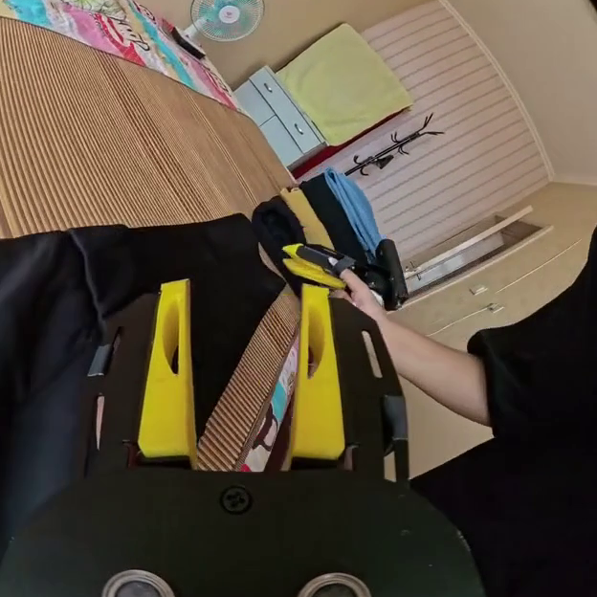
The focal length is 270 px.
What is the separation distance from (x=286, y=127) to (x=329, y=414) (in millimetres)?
2412

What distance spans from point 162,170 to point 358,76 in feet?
7.732

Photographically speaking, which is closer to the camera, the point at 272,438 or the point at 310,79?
the point at 272,438

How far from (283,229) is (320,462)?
61.3 cm

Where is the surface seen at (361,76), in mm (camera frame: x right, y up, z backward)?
(629, 1880, -1845)

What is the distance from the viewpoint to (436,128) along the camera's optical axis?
213.8 centimetres

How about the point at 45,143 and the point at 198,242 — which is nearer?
the point at 45,143

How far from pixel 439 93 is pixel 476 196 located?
106.3 centimetres

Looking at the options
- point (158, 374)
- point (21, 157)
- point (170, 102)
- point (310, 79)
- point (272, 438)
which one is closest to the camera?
point (158, 374)

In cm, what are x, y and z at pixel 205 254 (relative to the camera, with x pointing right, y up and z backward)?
(-14.1, 6.8, -39.1)

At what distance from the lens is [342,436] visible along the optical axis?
6.9 centimetres

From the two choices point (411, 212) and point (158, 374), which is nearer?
point (158, 374)

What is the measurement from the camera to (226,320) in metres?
0.370

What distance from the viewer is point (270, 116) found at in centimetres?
197.0

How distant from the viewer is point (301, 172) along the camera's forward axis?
2.344 metres

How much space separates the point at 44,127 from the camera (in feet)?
0.620

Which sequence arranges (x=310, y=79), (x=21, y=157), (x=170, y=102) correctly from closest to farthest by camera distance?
(x=21, y=157) → (x=170, y=102) → (x=310, y=79)

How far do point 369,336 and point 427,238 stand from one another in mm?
2865

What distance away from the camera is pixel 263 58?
1.711 metres

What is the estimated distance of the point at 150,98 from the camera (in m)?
0.450

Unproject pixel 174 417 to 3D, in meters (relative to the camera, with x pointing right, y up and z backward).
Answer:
(-0.033, -0.033, -0.065)

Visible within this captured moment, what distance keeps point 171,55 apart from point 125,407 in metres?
1.249

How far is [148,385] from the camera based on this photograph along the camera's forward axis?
70 mm
